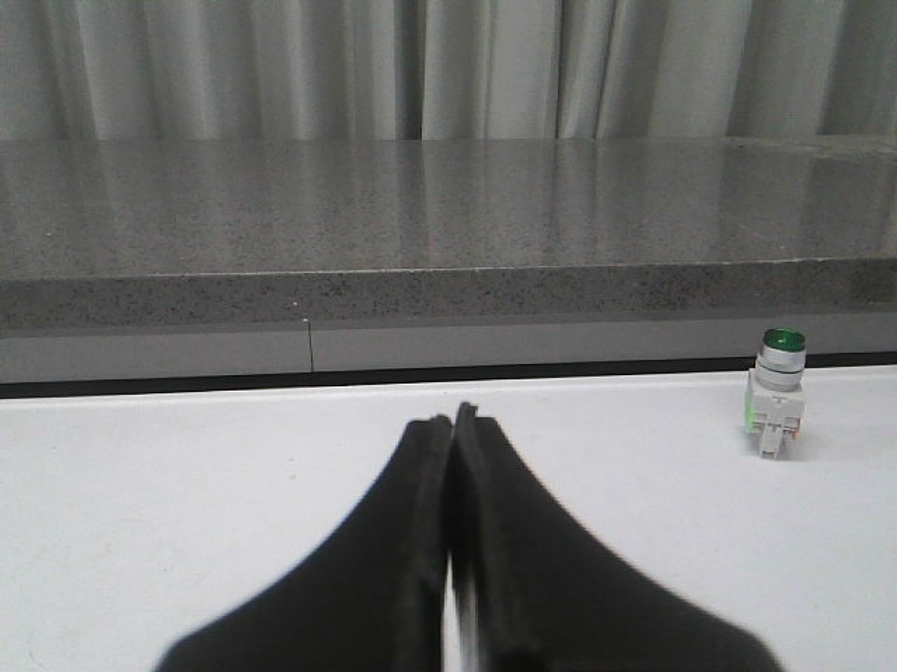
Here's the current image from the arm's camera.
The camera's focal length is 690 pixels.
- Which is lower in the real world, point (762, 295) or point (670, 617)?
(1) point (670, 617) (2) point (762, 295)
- 2
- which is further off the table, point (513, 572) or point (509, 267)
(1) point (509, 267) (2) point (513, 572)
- 2
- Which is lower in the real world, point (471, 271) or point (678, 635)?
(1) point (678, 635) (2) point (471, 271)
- 2
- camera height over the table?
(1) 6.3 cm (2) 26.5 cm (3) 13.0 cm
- 2
